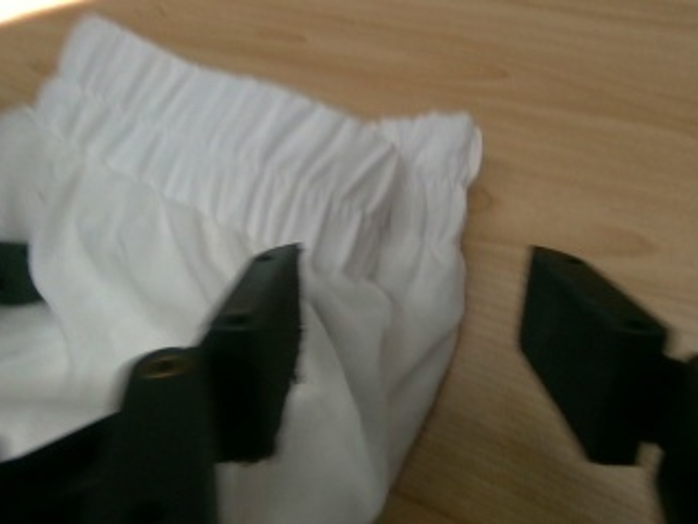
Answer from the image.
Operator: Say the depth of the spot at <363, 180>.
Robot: Close to 159 millimeters.
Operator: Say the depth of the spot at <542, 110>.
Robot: Close to 180 millimeters.
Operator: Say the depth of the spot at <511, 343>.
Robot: Close to 140 millimeters.
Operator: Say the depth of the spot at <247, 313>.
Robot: Close to 74 millimeters.
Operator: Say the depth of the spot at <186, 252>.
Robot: Close to 158 millimeters.
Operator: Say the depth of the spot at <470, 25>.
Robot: Close to 212 millimeters.
